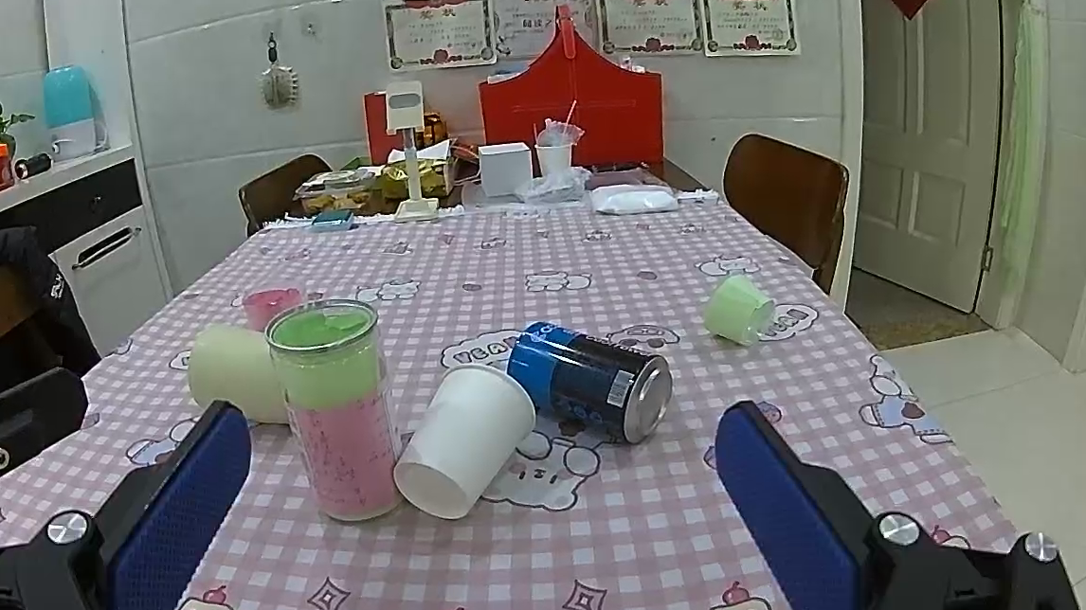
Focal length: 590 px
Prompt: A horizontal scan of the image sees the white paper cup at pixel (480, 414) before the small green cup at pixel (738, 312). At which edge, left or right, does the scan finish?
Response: right

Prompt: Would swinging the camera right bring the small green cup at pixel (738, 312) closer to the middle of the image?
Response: yes

